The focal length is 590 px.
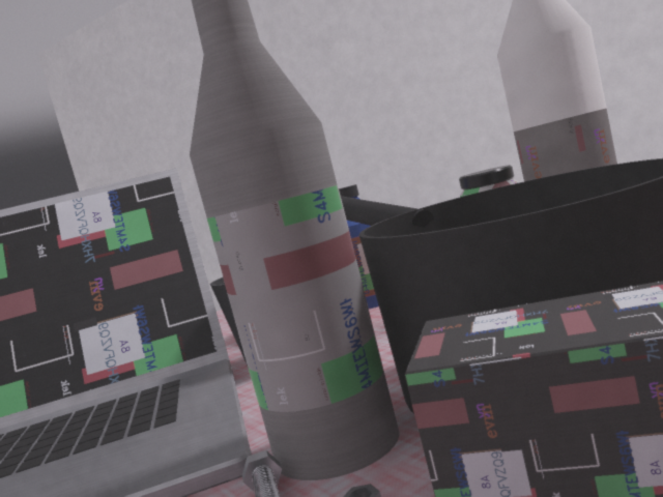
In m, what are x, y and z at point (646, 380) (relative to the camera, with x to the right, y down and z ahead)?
(0.105, 0.044, 0.197)

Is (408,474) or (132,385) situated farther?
(132,385)

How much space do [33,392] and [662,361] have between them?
20.75 inches

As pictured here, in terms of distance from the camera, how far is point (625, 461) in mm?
204

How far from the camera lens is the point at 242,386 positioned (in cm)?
51.4

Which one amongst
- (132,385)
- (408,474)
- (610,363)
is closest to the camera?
(610,363)

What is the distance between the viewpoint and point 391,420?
0.34 metres

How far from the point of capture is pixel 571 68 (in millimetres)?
543

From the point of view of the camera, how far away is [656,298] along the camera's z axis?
0.23 metres

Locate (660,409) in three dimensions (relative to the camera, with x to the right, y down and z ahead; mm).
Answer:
(110, 54, 198)

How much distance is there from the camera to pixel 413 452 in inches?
12.67

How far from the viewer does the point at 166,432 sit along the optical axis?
415 millimetres

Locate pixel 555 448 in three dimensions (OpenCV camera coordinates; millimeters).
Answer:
(79, 71, 210)

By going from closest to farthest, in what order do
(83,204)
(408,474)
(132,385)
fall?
(408,474) < (132,385) < (83,204)

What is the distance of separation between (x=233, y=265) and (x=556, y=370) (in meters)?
0.17

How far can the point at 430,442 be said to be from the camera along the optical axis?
22.2cm

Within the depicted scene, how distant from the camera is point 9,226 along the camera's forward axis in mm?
603

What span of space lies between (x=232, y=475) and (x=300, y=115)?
0.21m

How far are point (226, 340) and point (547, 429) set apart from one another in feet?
1.77

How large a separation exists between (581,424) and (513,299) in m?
0.09

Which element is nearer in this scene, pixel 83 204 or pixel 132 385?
pixel 132 385

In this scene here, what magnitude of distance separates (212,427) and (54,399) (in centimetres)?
22.5

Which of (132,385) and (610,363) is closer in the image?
(610,363)
